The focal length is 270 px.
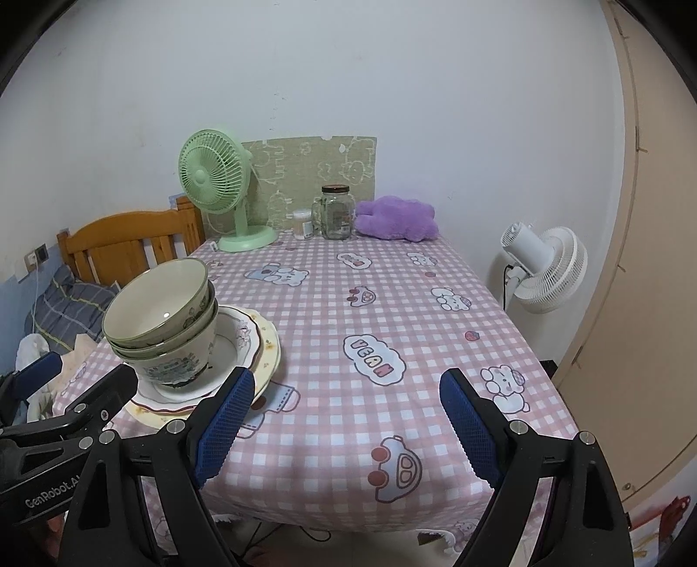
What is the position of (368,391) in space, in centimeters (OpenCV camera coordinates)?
(2.4, 10.2, 28.4)

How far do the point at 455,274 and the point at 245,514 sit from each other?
547 millimetres

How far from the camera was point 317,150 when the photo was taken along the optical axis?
0.68m

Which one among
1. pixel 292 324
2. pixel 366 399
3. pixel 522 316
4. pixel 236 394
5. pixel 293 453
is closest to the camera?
pixel 236 394

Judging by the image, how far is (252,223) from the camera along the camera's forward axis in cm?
78.7

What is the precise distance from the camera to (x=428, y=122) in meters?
0.62

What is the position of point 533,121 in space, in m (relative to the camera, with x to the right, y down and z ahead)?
(0.616, -0.583, 0.571)

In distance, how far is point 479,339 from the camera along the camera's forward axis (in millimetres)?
353

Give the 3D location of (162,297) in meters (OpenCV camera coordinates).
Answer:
(-0.207, -0.002, 0.251)

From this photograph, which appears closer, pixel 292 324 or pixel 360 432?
pixel 360 432

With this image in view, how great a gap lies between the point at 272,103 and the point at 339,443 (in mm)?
811

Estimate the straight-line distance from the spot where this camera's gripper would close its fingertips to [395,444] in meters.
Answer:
0.15

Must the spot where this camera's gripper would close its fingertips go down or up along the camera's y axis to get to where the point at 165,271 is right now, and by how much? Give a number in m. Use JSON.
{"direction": "up", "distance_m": 0.068}

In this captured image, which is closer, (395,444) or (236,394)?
(236,394)

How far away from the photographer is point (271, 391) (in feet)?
0.92

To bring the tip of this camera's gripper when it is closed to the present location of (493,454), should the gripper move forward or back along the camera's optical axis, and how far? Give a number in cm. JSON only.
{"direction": "back", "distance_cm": 6.7}

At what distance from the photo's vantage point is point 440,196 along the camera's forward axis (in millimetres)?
736

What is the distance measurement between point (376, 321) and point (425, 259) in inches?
10.72

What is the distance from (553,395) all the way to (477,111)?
77.2 centimetres

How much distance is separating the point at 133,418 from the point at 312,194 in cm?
70.8

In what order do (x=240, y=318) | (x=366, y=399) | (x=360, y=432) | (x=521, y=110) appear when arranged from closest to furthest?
(x=360, y=432)
(x=366, y=399)
(x=240, y=318)
(x=521, y=110)

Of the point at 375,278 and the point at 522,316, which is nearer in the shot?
the point at 375,278

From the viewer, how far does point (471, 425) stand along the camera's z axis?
79mm

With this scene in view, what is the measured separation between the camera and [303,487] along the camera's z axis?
0.19m

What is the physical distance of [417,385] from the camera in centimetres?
29.0

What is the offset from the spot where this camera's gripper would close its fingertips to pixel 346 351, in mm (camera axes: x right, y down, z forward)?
(0, 31, 210)

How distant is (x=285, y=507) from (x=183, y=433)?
174 mm
